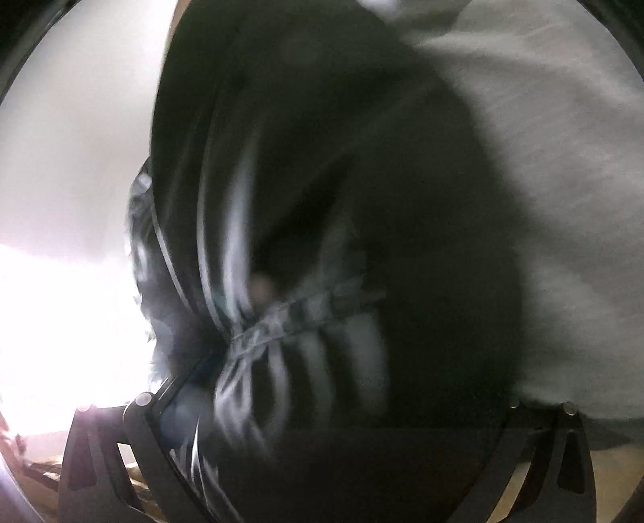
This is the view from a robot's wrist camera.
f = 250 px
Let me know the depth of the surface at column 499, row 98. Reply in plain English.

The estimated depth of the surface at column 499, row 98 from the camera is 4.8 cm.

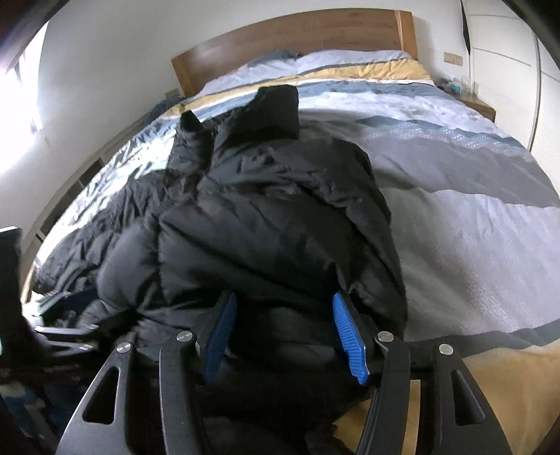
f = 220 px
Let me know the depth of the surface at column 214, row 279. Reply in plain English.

The estimated depth of the surface at column 214, row 279 from the camera is 11.8 cm.

